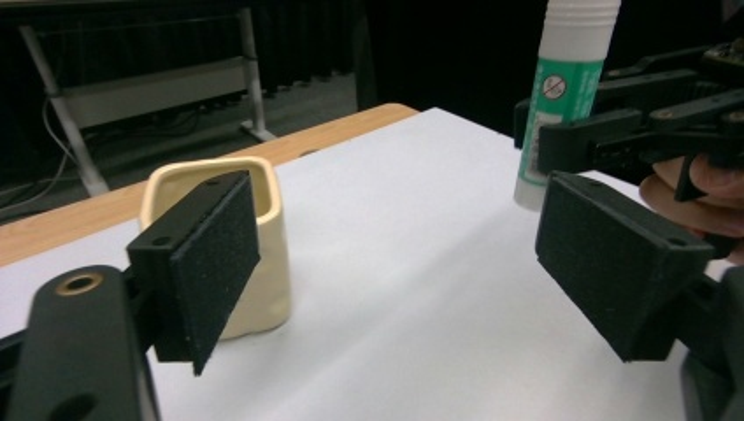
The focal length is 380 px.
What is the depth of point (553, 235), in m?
0.10
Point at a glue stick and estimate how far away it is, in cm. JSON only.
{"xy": [579, 20], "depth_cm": 14.5}
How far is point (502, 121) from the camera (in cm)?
113.1
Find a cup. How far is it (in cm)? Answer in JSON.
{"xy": [262, 311], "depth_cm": 26.9}
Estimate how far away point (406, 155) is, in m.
0.52
